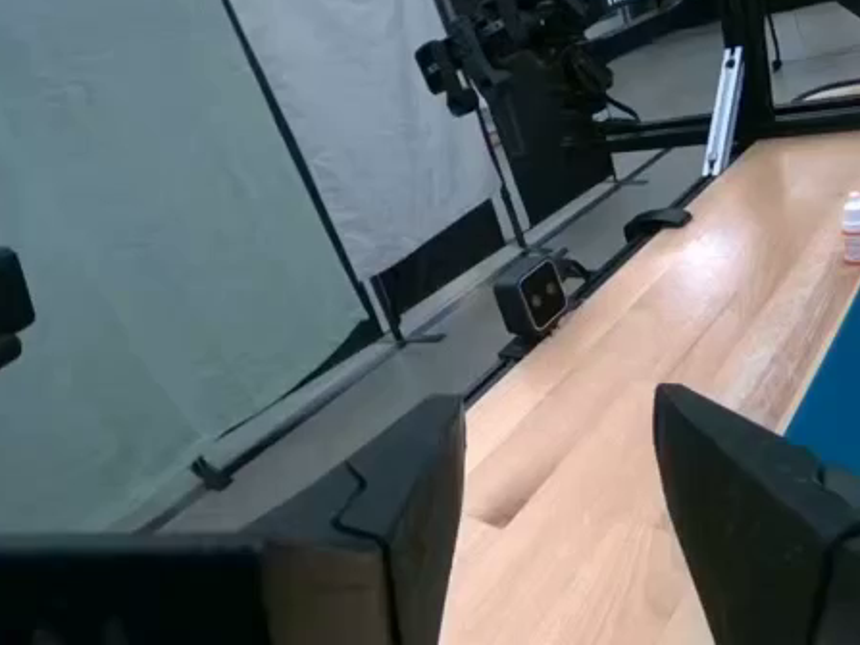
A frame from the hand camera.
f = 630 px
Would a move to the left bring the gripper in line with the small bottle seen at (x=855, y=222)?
no
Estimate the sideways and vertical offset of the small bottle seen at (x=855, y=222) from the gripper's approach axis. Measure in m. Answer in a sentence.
The sideways and vertical offset from the gripper's axis to the small bottle seen at (x=855, y=222) is 0.232 meters to the right and 0.044 meters down.
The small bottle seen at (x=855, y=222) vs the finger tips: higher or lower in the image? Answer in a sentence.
The small bottle seen at (x=855, y=222) is higher in the image.
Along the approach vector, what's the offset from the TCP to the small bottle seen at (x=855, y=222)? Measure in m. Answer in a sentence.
For the fingertips to be even with the small bottle seen at (x=855, y=222), the arm must advance 0.321 meters.
